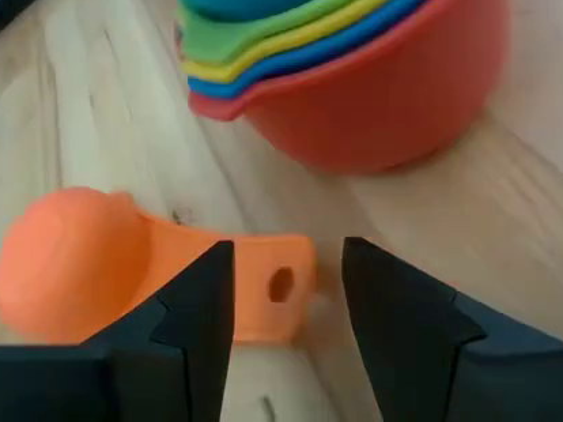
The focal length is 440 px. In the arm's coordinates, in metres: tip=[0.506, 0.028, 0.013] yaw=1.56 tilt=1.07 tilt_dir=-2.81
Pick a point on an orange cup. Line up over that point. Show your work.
Orange cup: at (79, 263)
Going straight down, the gripper lands at: (304, 272)
Gap right in the image ≈ -0.071 m
Gap up in the image ≈ 0.013 m
Image right, in the arm's axes = (cos(yaw), sin(yaw)) = (cos(1.56), sin(1.56)) = (0.011, 1.000)
Image up, in the arm's axes = (-sin(yaw), cos(yaw)) = (-1.000, 0.011)
Move = gap right × image right + gap up × image up = -0.071 × (0.011, 1.000) + 0.013 × (-1.000, 0.011) = (-0.014, -0.071) m
Target = tip + move = (0.506, 0.028) + (-0.014, -0.071) = (0.492, -0.043) m
Distance to move = √((-0.014)² + (-0.071)²) = 0.072 m
Lined up before moving (within 0.02 m)? 0.072 ≥ 0.02, so no
